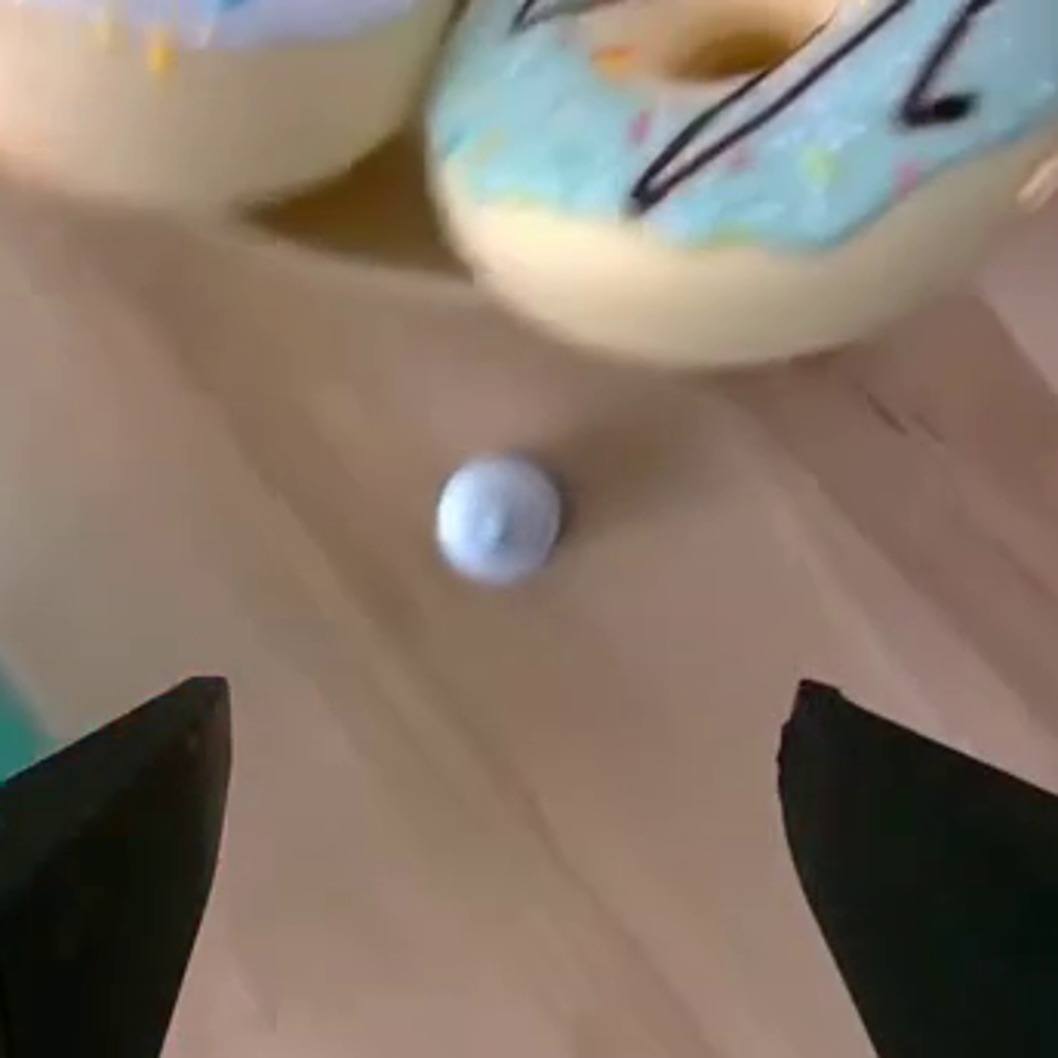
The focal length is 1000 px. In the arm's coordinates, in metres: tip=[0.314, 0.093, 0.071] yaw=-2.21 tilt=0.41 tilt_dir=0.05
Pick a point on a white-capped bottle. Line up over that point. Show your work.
White-capped bottle: at (499, 518)
Going straight down, the gripper lands at: (595, 656)
Error right in the image ≈ -0.008 m
Error up in the image ≈ 0.024 m
Image right, in the arm's axes = (cos(yaw), sin(yaw)) = (cos(-2.21), sin(-2.21)) = (-0.597, -0.803)
Image up, in the arm's axes = (-sin(yaw), cos(yaw)) = (0.803, -0.597)
Move = error right × image right + error up × image up = -0.008 × (-0.597, -0.803) + 0.024 × (0.803, -0.597) = (0.024, -0.008) m
Goal = tip + move = (0.314, 0.093) + (0.024, -0.008) = (0.338, 0.085) m
Length of the move = √(0.024² + (-0.008)²) = 0.025 m
Lined up already (within 0.02 m)? 0.025 ≥ 0.02, so no
